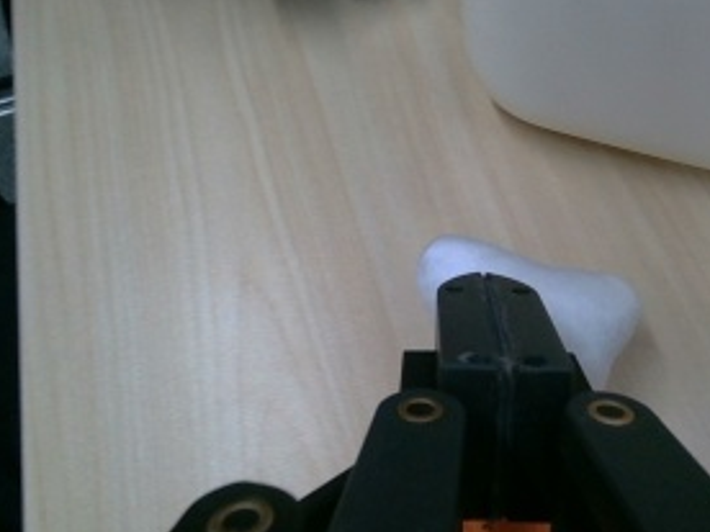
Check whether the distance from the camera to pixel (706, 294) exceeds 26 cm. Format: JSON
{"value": false}
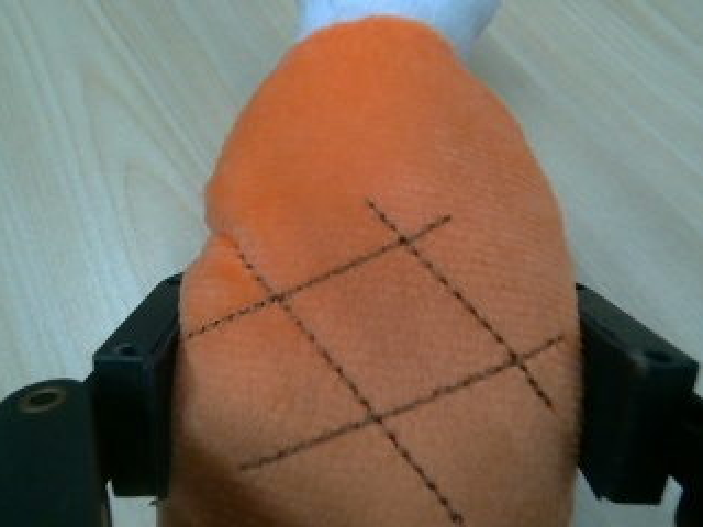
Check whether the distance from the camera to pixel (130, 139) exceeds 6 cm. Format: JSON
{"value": true}
